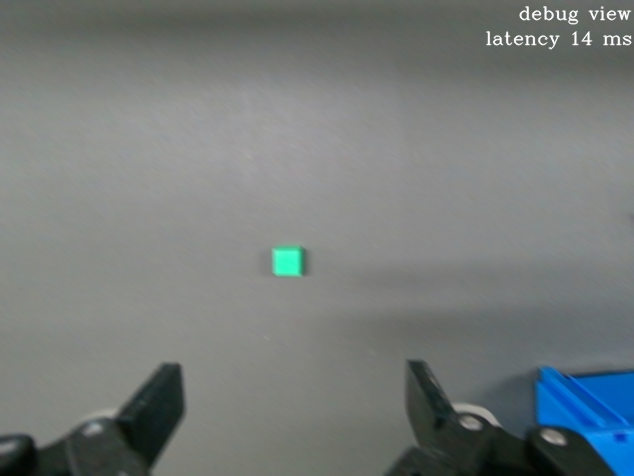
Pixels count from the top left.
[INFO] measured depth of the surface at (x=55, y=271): 57.2 centimetres
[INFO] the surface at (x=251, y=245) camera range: 55.6 centimetres
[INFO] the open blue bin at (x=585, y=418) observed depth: 45.2 centimetres
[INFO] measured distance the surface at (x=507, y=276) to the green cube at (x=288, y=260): 31.3 centimetres
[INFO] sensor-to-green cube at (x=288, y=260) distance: 53.2 centimetres
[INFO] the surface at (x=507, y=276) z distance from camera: 54.6 centimetres
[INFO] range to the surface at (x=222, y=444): 59.8 centimetres
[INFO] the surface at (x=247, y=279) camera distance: 56.2 centimetres
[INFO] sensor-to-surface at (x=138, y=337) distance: 58.0 centimetres
